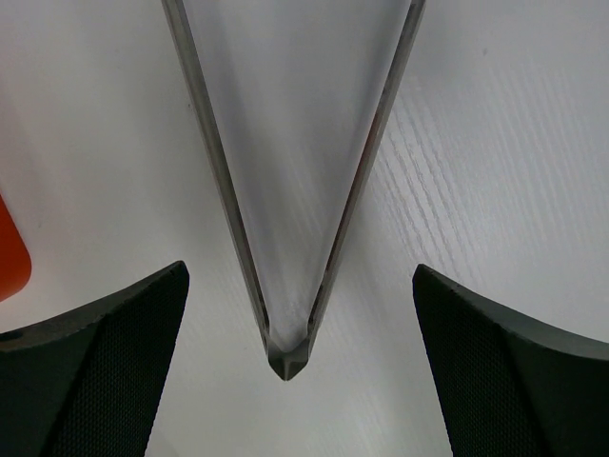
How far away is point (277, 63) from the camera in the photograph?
17.8 cm

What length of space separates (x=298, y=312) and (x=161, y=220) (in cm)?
9.1

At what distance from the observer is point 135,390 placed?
0.105 m

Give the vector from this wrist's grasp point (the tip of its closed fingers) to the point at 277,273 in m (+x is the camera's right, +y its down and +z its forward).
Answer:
(-0.013, 0.007, 0.056)

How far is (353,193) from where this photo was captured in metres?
0.193

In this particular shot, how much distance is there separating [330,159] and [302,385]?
135 millimetres

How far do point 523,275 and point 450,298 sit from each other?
0.390ft

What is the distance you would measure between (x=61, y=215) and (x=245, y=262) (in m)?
0.102

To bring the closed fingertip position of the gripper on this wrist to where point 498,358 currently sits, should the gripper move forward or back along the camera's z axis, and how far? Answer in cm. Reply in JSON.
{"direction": "back", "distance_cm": 6.4}

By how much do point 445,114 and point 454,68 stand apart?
22 millimetres

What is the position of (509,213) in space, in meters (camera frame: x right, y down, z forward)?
(0.107, -0.008, 0.195)

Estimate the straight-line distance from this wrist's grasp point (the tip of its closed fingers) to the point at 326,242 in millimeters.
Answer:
54

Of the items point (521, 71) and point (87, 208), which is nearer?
point (521, 71)

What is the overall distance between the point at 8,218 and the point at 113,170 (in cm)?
6.4

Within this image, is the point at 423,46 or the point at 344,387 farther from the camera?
the point at 344,387

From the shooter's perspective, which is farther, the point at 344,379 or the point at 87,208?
the point at 344,379

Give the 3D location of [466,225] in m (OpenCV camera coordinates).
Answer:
(0.085, -0.002, 0.197)

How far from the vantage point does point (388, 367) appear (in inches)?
8.65

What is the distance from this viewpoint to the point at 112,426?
92mm

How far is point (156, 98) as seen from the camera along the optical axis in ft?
0.599

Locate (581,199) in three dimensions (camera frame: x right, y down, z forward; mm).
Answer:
(144, -15, 192)

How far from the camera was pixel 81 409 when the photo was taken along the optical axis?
8.0cm

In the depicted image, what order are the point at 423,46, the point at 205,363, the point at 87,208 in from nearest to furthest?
the point at 423,46, the point at 87,208, the point at 205,363

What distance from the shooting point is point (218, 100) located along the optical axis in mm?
182

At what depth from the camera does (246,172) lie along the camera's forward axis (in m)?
0.191

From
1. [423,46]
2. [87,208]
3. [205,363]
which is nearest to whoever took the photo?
[423,46]

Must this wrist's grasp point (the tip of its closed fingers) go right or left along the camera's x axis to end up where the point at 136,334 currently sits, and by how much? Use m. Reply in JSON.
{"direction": "left", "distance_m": 0.045}
